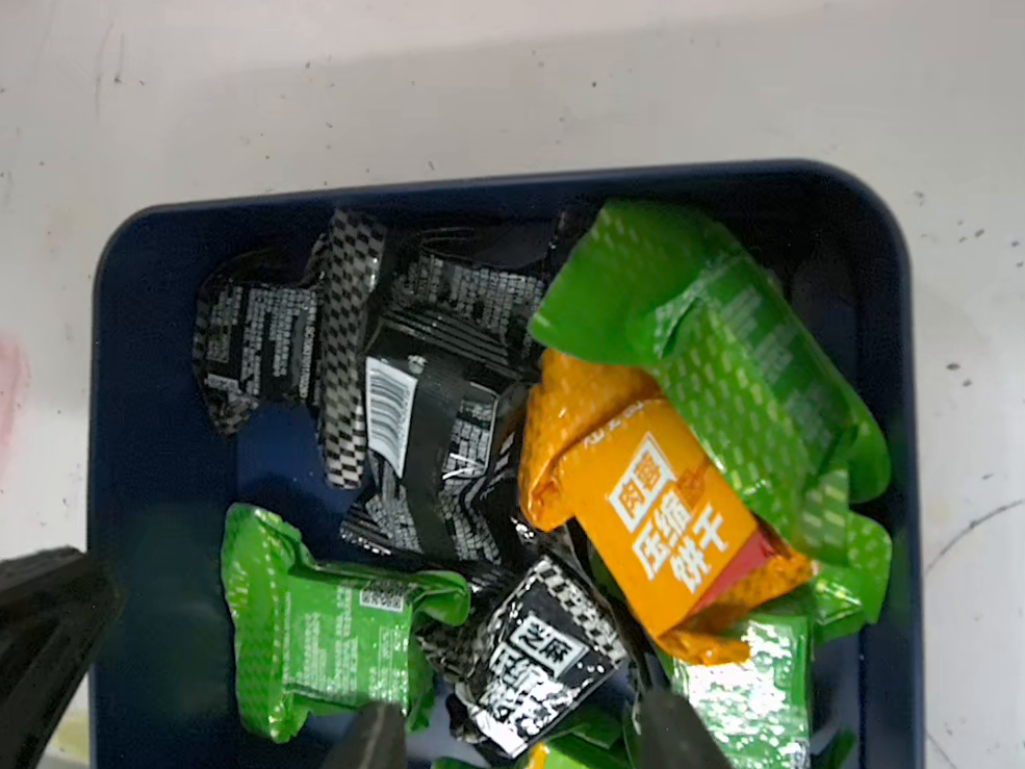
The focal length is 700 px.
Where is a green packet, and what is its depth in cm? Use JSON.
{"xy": [327, 652], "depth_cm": 19.7}
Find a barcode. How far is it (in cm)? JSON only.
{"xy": [389, 384], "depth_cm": 16.9}
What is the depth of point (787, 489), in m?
0.139
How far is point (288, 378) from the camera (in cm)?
19.6
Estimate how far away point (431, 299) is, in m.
0.179
